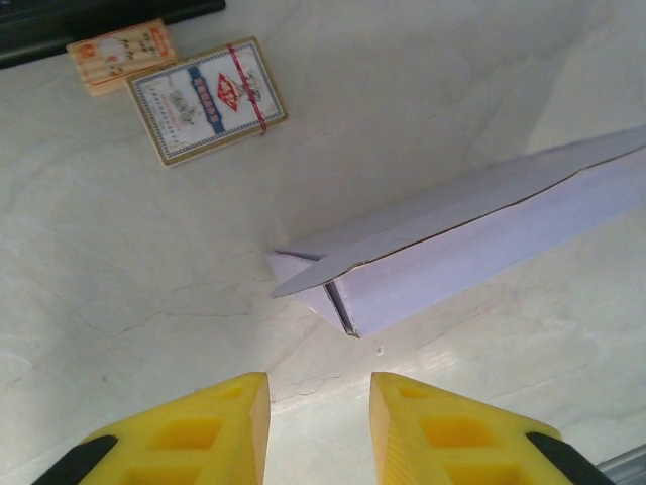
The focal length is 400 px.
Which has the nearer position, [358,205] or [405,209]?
[405,209]

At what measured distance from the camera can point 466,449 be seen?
6.0cm

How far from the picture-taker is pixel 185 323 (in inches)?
10.71

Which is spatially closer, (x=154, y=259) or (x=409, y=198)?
(x=154, y=259)

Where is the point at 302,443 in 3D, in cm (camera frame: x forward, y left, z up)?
(29.3, 1.1, -14.8)

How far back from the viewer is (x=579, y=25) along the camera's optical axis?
13.39 inches

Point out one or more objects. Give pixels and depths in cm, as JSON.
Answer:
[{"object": "patterned card pack", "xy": [207, 98], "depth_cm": 25.4}, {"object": "smaller orange pack", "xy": [121, 56], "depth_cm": 24.5}, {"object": "paper box", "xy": [485, 237], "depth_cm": 16.3}]

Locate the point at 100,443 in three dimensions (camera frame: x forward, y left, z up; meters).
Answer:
(0.062, 0.034, -0.031)

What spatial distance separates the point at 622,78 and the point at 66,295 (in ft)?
1.58

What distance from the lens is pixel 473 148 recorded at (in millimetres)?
319

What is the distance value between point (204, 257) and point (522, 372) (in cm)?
27.9

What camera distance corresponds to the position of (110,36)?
0.798 ft

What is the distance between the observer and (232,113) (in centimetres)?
25.8

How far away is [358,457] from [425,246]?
22.3cm

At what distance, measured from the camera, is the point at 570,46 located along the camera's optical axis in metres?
0.34

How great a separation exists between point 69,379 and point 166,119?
18.0 cm

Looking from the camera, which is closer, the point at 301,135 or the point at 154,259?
the point at 154,259

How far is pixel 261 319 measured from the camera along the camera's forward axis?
28.4cm
